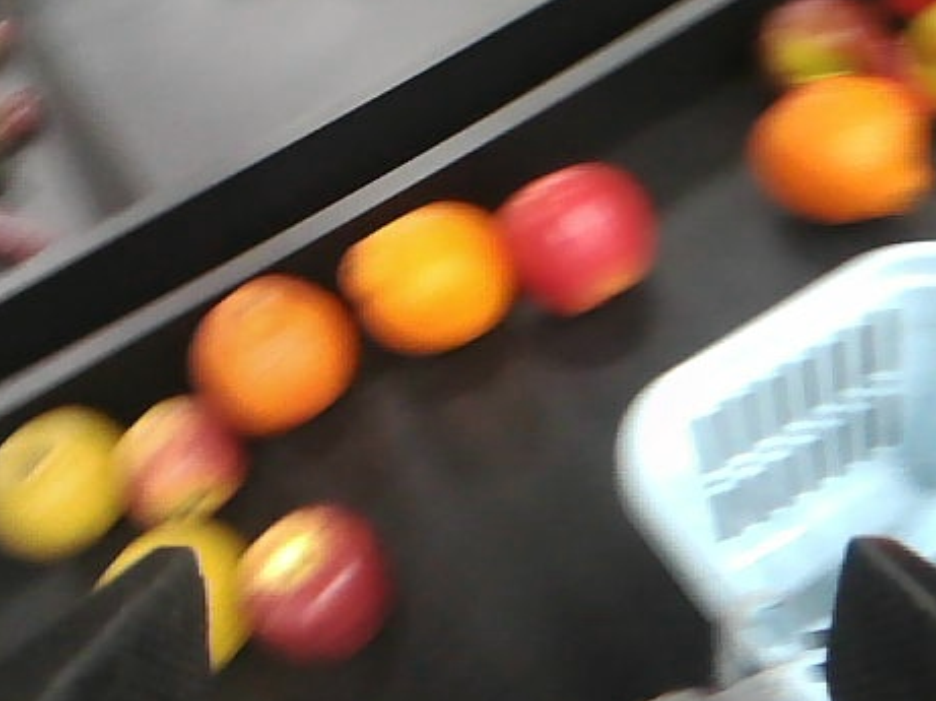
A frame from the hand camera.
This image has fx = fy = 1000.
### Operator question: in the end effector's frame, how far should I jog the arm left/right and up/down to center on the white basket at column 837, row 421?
Right 16.2 centimeters; down 14.3 centimeters.

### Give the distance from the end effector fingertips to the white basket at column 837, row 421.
Roughly 40.8 centimeters.

